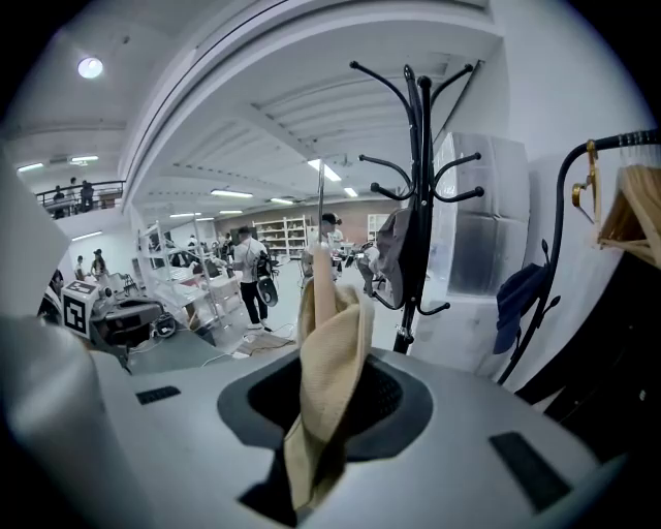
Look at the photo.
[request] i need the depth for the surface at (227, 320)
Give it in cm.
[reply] 244.6 centimetres
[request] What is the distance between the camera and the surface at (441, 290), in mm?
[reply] 601 millimetres
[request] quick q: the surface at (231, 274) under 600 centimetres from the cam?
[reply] Yes
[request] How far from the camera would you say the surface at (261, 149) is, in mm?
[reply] 2026 millimetres
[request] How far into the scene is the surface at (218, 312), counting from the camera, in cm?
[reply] 231.6 centimetres
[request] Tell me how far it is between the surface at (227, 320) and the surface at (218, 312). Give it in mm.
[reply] 241 millimetres
